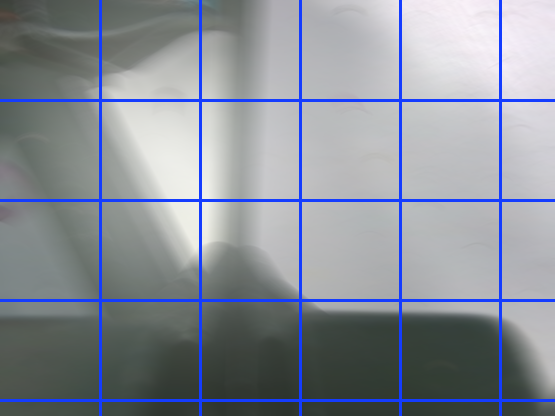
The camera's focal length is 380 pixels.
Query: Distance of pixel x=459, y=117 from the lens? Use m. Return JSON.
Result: {"answer_m": 0.230}
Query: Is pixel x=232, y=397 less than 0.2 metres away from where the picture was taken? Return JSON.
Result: {"answer": true}
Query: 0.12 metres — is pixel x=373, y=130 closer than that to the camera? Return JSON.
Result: {"answer": false}
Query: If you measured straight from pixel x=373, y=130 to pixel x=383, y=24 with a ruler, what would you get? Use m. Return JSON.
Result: {"answer_m": 0.063}
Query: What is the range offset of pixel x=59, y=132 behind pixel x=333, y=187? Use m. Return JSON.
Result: {"answer_m": 0.102}
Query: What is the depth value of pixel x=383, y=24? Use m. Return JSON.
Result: {"answer_m": 0.232}
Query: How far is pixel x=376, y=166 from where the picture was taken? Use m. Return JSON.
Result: {"answer_m": 0.255}
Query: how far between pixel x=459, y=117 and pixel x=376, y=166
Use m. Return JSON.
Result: {"answer_m": 0.055}
